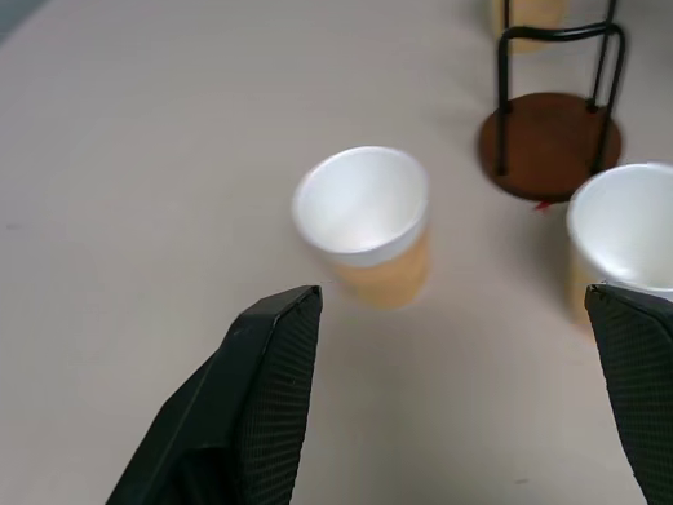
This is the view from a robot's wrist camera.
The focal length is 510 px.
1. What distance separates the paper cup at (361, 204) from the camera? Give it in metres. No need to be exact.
It's roughly 0.31 m from the lens.
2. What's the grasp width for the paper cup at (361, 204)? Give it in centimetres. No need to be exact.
Around 7 cm across.
